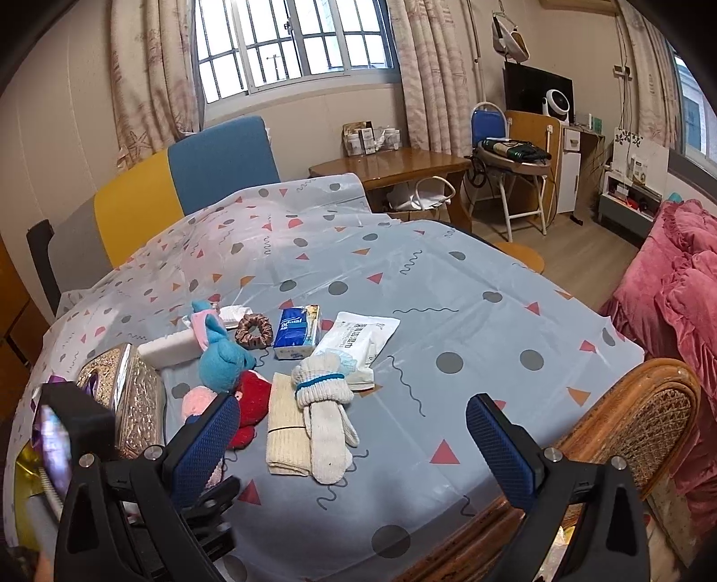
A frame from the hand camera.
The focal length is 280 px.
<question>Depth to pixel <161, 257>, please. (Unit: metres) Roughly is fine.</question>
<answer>0.74 metres.</answer>
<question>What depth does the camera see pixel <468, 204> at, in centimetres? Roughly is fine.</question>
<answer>154 centimetres.</answer>
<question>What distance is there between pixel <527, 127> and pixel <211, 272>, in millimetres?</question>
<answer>2010 millimetres.</answer>
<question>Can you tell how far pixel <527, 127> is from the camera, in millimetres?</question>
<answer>1253 millimetres.</answer>
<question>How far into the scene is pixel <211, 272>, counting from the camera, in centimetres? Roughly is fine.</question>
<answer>54 centimetres.</answer>
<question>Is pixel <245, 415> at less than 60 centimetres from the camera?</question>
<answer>Yes.</answer>
